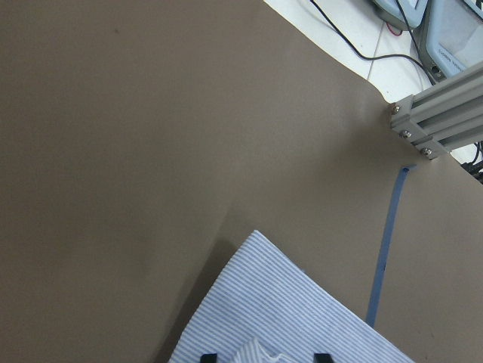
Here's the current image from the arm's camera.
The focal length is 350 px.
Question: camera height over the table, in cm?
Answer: 23.5

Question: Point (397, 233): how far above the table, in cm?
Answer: 0.0

